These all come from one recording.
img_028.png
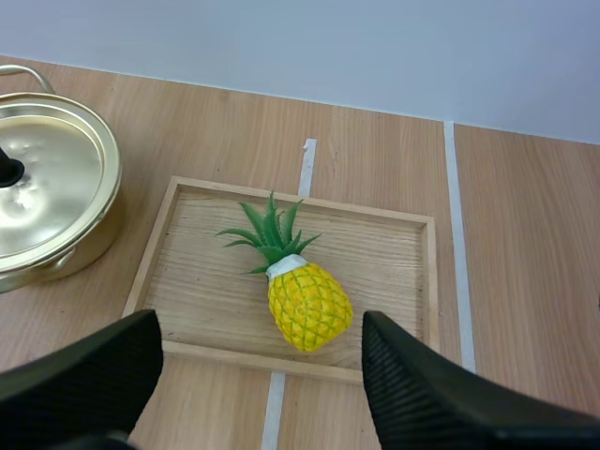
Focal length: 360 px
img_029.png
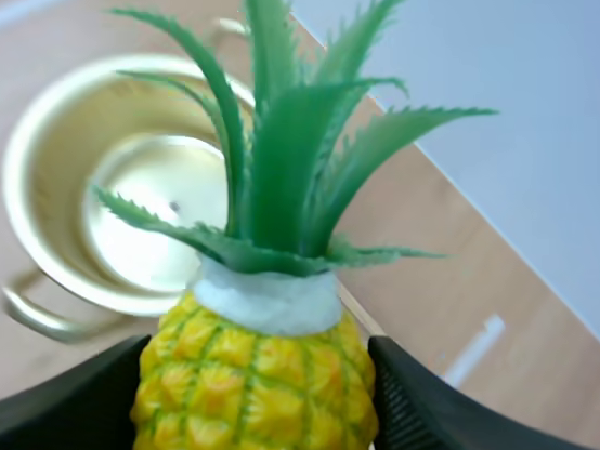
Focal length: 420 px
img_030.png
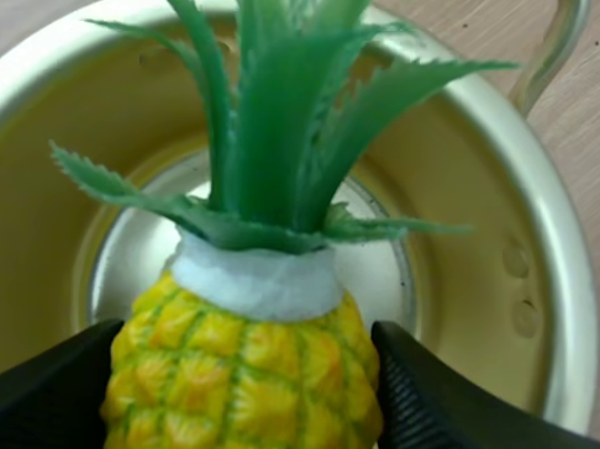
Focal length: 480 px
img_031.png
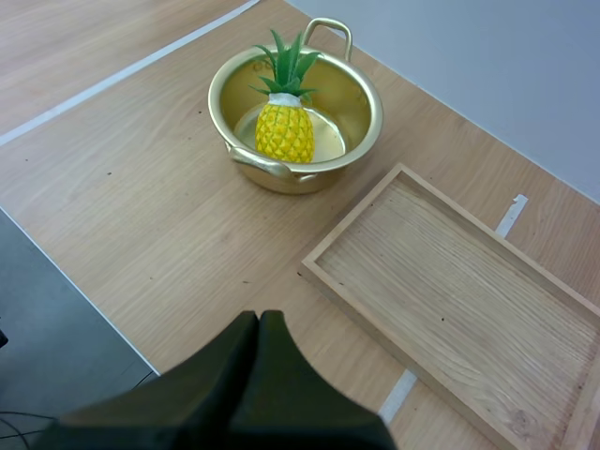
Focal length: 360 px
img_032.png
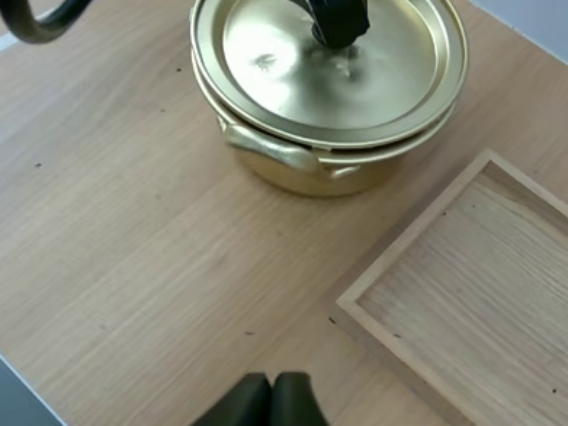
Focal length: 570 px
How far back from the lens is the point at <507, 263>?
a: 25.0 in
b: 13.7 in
b
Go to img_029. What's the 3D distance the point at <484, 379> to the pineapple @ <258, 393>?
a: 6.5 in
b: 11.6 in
b
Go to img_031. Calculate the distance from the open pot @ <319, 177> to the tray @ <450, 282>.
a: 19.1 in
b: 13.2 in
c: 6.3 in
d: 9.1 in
c
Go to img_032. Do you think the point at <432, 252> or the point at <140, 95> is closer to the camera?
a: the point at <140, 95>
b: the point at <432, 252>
b
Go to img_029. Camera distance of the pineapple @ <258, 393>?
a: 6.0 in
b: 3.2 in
b
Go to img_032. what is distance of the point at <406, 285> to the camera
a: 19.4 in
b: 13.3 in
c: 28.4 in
b
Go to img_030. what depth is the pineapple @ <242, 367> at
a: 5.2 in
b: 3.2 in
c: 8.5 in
b
